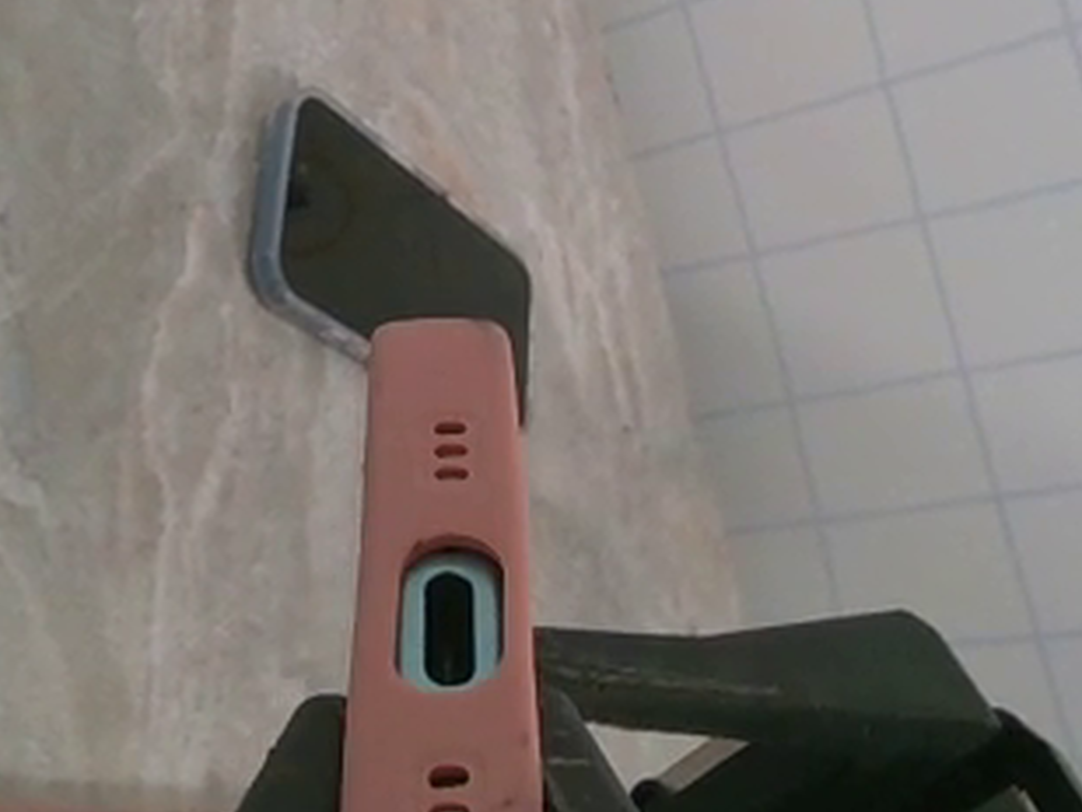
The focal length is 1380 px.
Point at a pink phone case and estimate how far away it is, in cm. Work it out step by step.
Position in the image: (442, 761)
Opposite edges: (348, 724), (537, 724)
Span in the image = 537 - 348 = 189 px
Real span ≈ 1.1 cm
Distance from the camera = focal length · real span / span in the image = 1380 · 1.1 / 189 = 8.0 cm
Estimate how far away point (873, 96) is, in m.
0.680
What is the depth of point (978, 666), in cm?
68.6
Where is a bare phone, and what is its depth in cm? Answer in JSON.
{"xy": [365, 250], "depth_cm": 44.2}
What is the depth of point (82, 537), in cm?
33.4
